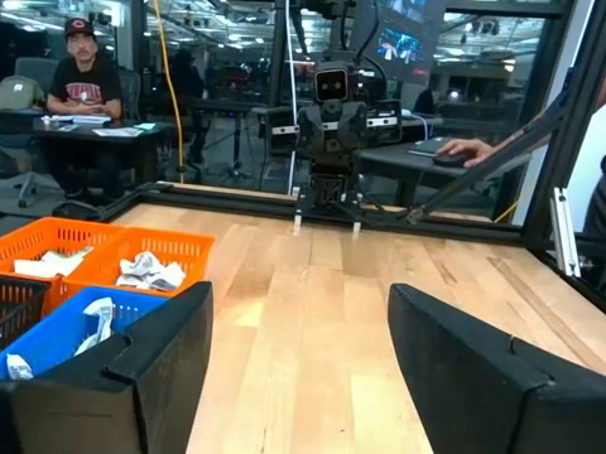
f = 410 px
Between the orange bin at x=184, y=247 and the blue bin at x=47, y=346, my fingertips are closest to the blue bin.
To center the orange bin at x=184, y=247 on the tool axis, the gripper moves 9.9 cm left and 13.2 cm down.
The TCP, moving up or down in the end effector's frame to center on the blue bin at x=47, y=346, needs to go 13.8 cm down.
